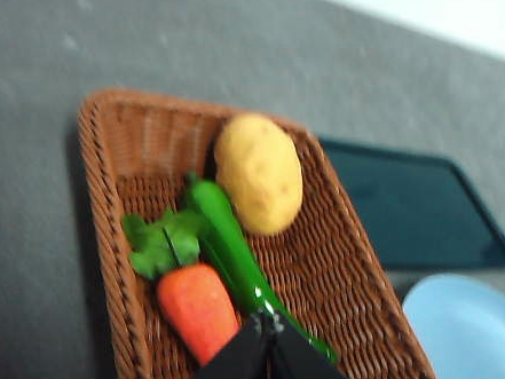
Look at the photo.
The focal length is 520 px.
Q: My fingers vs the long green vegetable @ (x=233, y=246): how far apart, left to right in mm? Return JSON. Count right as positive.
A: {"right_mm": -24}
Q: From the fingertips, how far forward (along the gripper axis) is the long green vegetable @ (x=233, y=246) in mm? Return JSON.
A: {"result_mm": 208}
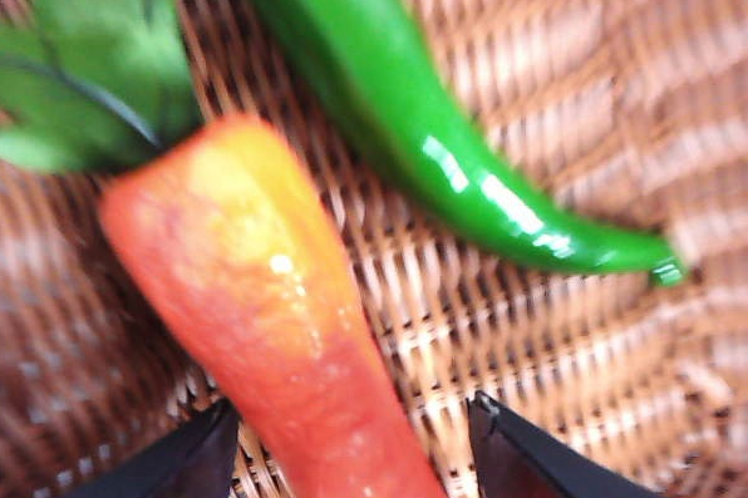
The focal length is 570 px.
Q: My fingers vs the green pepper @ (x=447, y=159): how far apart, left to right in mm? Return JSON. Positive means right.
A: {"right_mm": 20}
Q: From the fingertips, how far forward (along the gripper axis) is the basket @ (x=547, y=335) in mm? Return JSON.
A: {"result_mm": 30}
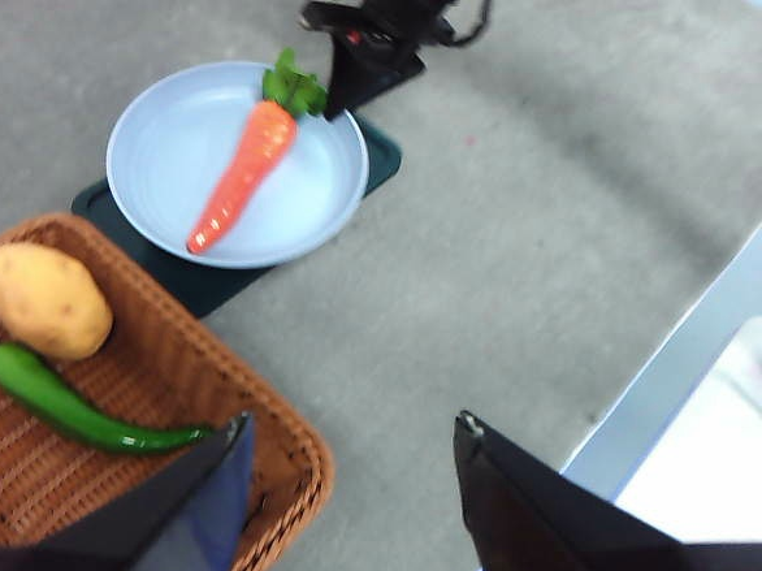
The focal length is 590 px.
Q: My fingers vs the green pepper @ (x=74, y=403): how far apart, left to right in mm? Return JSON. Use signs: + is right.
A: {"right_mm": -180}
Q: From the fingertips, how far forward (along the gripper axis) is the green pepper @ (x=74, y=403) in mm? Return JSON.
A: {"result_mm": 221}
